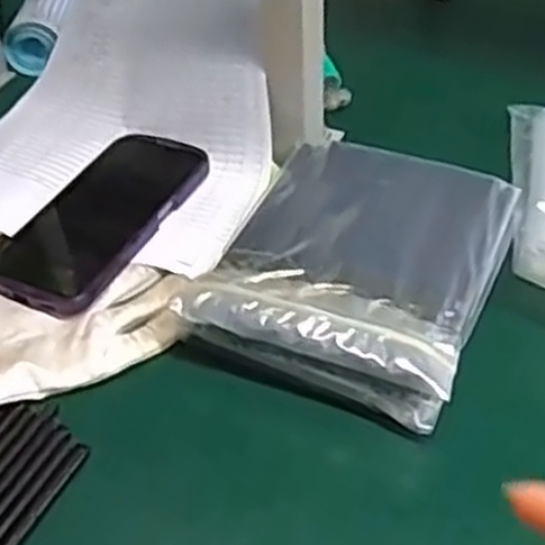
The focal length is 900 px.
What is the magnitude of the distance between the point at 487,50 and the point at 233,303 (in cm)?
46.7

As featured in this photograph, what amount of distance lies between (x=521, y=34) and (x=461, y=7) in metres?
0.064

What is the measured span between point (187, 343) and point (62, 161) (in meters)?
0.202

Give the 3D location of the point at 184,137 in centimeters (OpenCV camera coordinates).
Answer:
(-6.5, -10.1, 66.2)

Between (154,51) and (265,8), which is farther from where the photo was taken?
(154,51)

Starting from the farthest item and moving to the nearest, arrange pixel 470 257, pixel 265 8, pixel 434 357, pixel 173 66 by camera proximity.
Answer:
1. pixel 173 66
2. pixel 265 8
3. pixel 470 257
4. pixel 434 357

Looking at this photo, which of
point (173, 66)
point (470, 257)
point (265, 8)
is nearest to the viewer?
point (470, 257)

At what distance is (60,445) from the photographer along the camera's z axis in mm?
479

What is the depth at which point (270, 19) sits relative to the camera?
22.73 inches

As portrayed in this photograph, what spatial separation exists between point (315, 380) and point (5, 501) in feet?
0.567

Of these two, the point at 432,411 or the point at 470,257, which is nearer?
the point at 432,411

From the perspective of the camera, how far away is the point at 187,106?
0.672 meters

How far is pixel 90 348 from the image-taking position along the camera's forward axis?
51.8cm

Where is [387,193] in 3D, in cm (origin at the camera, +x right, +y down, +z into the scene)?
(7.1, -4.9, 56.2)

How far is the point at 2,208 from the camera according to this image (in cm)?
60.2

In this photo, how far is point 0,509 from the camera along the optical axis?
454 mm

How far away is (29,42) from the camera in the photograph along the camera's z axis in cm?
77.9

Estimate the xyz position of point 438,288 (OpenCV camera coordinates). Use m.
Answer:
(0.091, 0.008, 0.499)

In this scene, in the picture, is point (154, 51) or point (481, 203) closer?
point (481, 203)

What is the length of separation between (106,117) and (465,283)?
32.8 cm

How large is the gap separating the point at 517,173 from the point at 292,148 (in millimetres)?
158

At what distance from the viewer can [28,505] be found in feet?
1.496

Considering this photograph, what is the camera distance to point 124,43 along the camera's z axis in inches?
28.18
